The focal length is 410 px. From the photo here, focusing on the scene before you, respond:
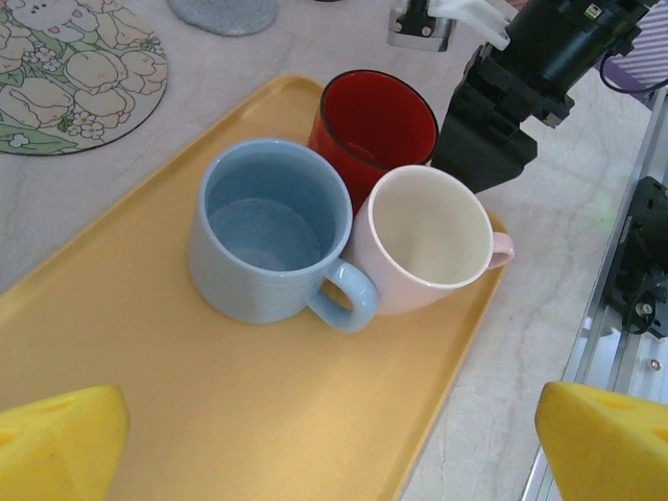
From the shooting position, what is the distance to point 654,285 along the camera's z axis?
15.40 inches

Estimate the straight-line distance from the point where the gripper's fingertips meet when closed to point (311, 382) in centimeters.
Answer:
20.0

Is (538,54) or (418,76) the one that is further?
(418,76)

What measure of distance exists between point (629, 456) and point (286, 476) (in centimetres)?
23.2

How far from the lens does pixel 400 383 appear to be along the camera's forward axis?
11.87 inches

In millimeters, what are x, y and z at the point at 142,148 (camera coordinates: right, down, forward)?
(-147, -82, 323)

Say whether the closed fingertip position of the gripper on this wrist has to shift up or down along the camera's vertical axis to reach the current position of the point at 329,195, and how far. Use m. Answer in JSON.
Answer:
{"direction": "up", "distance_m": 0.072}

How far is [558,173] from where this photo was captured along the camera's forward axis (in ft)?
1.479

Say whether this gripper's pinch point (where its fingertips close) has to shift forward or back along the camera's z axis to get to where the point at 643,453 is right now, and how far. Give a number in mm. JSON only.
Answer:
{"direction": "back", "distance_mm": 29}

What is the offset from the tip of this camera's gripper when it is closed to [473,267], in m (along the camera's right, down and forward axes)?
(0.087, -0.026, 0.154)

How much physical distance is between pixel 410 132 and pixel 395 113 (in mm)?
19

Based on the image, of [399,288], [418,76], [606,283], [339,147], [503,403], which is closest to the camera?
[399,288]

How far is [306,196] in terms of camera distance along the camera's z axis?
0.960 ft

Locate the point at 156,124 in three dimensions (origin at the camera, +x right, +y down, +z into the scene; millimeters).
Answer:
(-141, -104, 334)

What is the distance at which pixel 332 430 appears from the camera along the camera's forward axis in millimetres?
276

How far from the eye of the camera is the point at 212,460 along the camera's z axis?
0.249 m

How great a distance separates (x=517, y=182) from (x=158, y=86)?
1.176 ft

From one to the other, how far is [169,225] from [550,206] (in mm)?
372

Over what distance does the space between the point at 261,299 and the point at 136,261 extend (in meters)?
0.102

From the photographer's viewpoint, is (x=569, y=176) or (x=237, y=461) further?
(x=569, y=176)

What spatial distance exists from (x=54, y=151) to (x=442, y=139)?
0.280 m

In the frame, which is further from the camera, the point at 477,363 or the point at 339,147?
the point at 477,363

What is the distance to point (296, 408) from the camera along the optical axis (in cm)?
27.5

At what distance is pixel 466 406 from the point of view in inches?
12.29

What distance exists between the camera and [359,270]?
24.6 centimetres

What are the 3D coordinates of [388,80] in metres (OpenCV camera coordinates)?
(0.045, -0.125, 0.300)

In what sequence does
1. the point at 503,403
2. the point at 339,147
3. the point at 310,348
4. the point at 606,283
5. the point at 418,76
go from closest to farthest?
the point at 339,147
the point at 310,348
the point at 503,403
the point at 606,283
the point at 418,76
